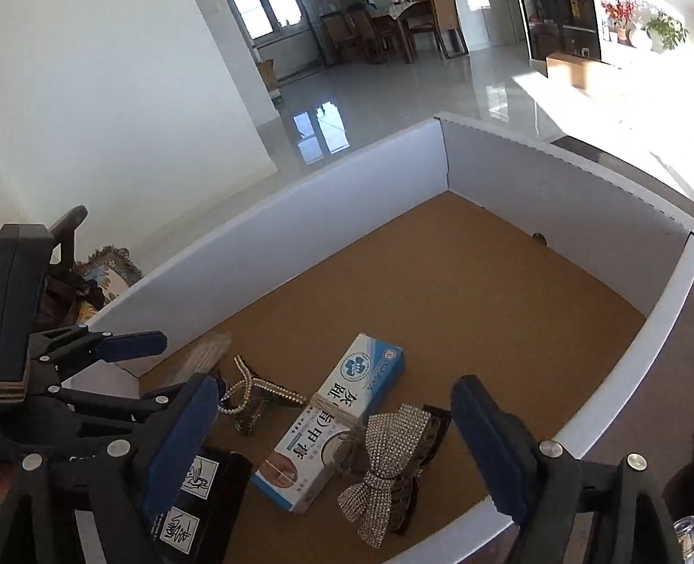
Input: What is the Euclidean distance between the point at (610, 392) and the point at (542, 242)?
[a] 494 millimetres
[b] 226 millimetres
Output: b
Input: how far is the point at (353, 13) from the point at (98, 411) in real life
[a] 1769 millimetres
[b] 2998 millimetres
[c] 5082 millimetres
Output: c
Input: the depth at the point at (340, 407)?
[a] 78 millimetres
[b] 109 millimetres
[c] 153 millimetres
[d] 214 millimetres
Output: d
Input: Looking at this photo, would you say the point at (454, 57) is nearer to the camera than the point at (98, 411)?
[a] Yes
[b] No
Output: b
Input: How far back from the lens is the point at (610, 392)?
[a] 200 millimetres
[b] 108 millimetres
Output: b
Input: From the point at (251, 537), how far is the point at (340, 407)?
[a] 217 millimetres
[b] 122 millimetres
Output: b
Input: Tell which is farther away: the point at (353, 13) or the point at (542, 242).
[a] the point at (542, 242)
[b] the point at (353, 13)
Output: b
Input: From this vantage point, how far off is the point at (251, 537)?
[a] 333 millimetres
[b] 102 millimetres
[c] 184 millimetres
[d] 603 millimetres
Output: c
